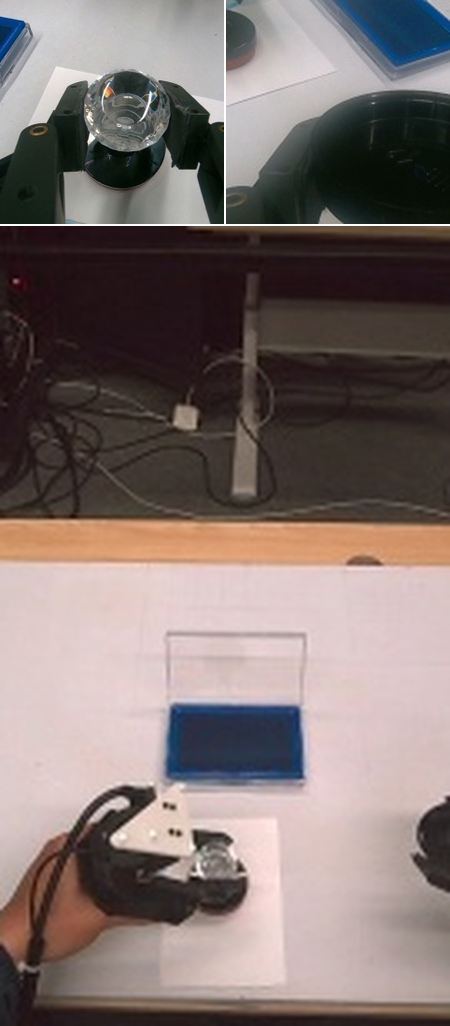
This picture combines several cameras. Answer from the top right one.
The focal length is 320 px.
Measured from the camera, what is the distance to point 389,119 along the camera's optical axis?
0.13 meters

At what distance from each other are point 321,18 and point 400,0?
0.250 feet

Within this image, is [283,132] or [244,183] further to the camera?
[283,132]

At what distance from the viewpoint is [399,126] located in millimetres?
133

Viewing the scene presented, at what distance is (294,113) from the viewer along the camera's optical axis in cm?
21.8

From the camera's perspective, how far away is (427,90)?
0.24m

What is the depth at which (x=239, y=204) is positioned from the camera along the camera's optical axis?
69 millimetres

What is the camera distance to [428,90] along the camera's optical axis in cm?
24.5

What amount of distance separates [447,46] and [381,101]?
0.523 feet

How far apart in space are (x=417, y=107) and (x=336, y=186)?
65mm

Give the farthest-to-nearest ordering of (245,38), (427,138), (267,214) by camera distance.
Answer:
(245,38) → (427,138) → (267,214)

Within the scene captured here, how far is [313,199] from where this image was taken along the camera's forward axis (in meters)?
0.08

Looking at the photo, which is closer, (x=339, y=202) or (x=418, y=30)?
(x=339, y=202)

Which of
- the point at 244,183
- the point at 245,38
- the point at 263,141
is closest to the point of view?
the point at 244,183

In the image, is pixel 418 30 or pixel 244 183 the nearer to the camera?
pixel 244 183

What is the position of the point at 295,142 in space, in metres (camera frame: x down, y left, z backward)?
(0.009, 0.011, -0.089)

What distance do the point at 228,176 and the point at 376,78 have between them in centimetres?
12.6

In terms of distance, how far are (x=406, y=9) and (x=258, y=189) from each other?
0.26 m

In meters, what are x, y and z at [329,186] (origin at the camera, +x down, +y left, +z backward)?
(0.019, 0.002, -0.081)

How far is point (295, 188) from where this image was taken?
0.07 metres

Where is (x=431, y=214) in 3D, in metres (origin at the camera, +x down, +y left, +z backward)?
(0.023, -0.021, -0.067)

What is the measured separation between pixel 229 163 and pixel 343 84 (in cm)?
9.7

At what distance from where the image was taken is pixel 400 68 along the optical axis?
0.24 m
